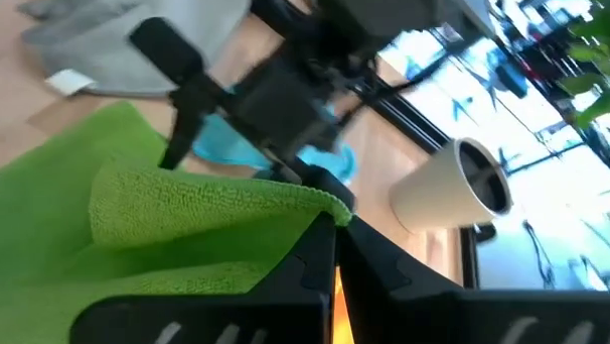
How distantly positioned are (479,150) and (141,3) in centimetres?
51.6

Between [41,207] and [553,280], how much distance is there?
374.6 centimetres

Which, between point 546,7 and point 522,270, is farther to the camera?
point 522,270

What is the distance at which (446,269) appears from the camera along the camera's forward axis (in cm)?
56.6

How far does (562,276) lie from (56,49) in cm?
400.3

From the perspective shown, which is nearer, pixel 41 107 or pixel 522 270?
pixel 41 107

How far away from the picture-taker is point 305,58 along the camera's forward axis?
20.7 cm

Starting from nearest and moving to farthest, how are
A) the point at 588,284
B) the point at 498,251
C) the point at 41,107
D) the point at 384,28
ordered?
the point at 384,28 < the point at 41,107 < the point at 498,251 < the point at 588,284

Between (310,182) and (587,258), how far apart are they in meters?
4.481

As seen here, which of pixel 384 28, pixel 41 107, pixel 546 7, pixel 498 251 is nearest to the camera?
pixel 384 28

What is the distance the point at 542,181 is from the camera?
3.707 meters

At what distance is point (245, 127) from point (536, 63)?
258.1 cm

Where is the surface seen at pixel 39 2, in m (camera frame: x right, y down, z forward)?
(-0.269, -0.171, 0.326)

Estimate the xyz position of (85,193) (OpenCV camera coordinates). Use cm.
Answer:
(-18.7, 1.8, 27.5)

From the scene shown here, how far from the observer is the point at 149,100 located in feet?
1.174

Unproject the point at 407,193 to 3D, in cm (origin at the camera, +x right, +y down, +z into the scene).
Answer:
(16.4, 3.4, 52.6)

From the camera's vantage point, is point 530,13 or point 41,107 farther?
point 530,13

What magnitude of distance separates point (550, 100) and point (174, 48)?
9.057 feet

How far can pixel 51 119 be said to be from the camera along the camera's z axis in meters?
0.293

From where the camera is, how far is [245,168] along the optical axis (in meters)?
0.400

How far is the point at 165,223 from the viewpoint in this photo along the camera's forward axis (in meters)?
0.148

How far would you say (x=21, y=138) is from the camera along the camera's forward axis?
0.273 m

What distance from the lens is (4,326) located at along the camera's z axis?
22.9 cm
